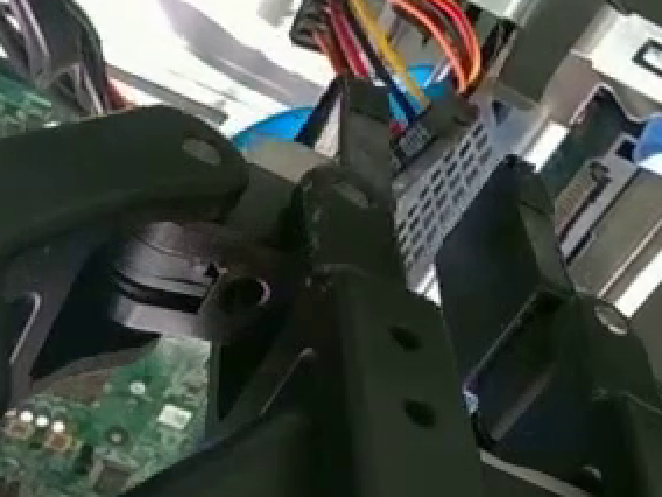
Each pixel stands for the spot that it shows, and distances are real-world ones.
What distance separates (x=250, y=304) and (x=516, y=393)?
4.0 centimetres

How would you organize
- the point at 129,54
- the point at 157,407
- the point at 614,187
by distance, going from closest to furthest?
1. the point at 614,187
2. the point at 129,54
3. the point at 157,407

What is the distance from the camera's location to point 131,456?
0.443m

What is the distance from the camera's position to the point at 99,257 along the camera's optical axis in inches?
4.03

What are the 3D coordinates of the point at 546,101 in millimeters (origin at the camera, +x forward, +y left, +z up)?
(202, -48, 32)

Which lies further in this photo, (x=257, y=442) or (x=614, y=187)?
(x=614, y=187)

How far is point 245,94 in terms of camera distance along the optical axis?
352mm

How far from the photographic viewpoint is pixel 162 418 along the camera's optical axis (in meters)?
0.429

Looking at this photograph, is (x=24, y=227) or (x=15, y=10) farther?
(x=15, y=10)

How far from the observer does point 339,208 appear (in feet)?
0.393

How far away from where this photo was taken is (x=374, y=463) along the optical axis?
0.074 meters

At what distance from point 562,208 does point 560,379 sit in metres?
0.090

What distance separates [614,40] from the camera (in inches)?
6.32

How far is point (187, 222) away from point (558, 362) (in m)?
0.052

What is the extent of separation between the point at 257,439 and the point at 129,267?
0.034 metres

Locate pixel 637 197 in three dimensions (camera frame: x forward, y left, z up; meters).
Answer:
(0.200, -0.067, 0.011)

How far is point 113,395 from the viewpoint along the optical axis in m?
0.419
